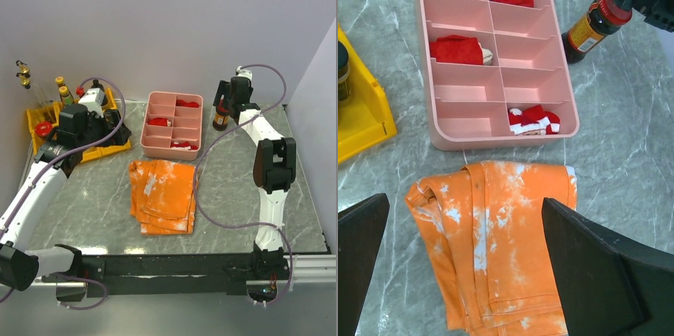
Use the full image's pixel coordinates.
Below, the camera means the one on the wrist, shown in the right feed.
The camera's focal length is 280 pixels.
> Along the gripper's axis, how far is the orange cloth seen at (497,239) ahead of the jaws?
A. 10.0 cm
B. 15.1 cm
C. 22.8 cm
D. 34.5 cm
A
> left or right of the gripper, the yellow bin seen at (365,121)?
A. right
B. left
B
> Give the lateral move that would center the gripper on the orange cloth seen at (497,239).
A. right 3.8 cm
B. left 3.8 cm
A
